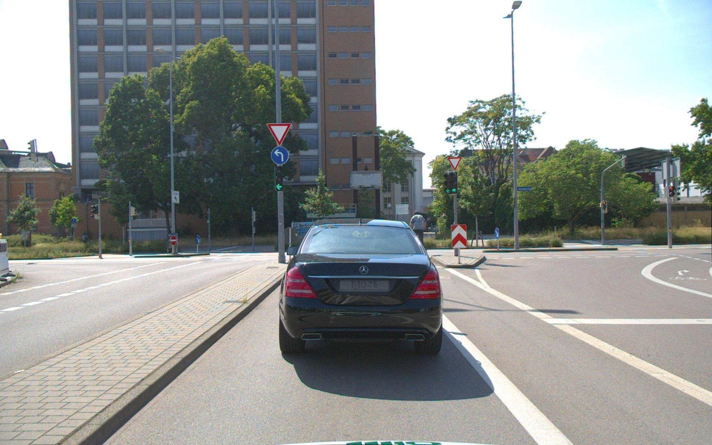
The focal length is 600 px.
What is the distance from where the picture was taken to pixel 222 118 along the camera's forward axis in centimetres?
5813

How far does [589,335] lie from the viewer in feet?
26.7

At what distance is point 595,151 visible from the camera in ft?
162

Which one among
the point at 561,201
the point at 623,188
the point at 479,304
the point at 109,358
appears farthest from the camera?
the point at 623,188

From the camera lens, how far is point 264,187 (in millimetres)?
58878

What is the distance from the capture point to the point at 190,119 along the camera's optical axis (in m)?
55.7

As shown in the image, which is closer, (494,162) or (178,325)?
(178,325)

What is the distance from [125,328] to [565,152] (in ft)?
160

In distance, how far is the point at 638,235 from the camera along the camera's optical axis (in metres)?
50.4

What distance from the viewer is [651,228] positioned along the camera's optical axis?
5146 cm

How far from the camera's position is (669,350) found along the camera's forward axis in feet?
23.6

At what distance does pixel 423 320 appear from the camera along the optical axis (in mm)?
5964

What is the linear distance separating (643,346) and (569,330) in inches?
49.7

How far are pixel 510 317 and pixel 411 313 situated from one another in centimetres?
430

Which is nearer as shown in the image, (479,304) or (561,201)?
(479,304)

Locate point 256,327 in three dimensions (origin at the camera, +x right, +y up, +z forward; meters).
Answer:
(-1.49, -1.47, 8.49)

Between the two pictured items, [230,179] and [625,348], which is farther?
[230,179]

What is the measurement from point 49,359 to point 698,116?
58.9 metres

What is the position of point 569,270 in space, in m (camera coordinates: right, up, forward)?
(6.41, -1.51, 18.54)

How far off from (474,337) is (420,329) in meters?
2.37

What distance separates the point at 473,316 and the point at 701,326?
10.8 feet

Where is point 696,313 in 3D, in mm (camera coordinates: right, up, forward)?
(5625, -1517, 10070)

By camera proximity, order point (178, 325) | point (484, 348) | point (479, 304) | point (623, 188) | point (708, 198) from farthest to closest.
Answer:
1. point (623, 188)
2. point (708, 198)
3. point (479, 304)
4. point (178, 325)
5. point (484, 348)
